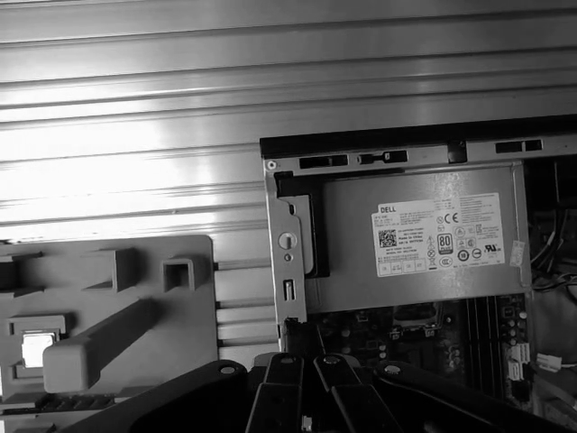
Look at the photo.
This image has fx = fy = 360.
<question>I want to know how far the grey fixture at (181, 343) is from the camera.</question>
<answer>36.1 centimeters.</answer>
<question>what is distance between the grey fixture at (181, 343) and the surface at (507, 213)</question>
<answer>30.9 centimeters.</answer>
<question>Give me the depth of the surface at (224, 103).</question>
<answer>36.3 centimeters.</answer>
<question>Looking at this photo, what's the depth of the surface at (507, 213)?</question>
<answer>21.1 centimeters.</answer>
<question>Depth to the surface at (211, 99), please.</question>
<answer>36.3 centimeters.</answer>
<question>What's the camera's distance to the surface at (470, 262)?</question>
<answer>21.2 centimeters.</answer>
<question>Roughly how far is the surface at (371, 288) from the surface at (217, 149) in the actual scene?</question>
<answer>22.6 centimeters.</answer>
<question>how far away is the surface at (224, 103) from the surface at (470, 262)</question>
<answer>27.3 centimeters.</answer>
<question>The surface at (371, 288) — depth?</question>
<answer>21.1 centimeters.</answer>
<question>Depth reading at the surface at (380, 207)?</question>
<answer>21.0 centimeters.</answer>
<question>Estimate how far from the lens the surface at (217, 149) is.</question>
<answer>36.4 centimeters.</answer>
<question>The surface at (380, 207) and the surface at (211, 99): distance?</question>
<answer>23.4 centimeters.</answer>
